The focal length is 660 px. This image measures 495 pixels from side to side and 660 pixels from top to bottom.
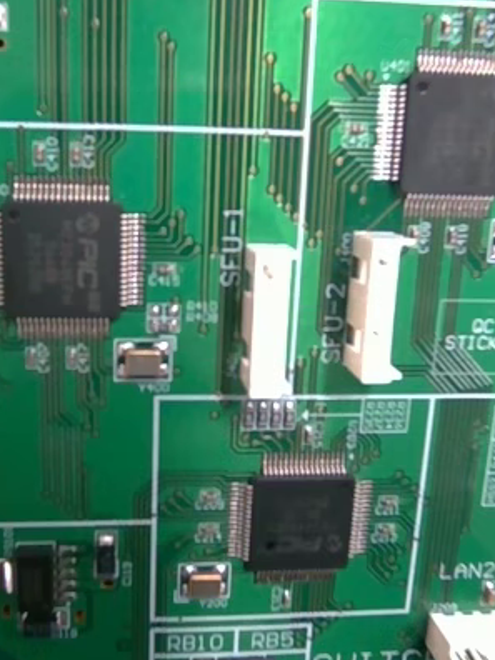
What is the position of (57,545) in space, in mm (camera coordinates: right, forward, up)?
(-18, 61, -20)

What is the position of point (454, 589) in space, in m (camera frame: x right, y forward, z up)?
(0.021, 0.069, -0.026)

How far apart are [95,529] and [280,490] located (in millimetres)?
18

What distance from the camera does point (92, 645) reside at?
64mm

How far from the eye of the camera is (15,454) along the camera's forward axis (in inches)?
2.27

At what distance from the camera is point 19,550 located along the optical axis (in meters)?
0.060

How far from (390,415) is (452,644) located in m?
0.024

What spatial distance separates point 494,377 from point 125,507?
0.120ft

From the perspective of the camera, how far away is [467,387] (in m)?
0.064

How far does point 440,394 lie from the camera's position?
64mm

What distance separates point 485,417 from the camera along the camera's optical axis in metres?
0.065

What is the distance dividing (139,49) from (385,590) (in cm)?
5.6

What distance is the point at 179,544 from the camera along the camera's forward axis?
6.3 cm

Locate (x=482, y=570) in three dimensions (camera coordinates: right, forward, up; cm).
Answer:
(2.4, 6.9, -2.4)

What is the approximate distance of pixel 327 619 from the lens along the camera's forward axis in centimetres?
6.8

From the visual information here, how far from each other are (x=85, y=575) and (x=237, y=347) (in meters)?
0.027

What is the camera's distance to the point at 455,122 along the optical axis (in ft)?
0.185
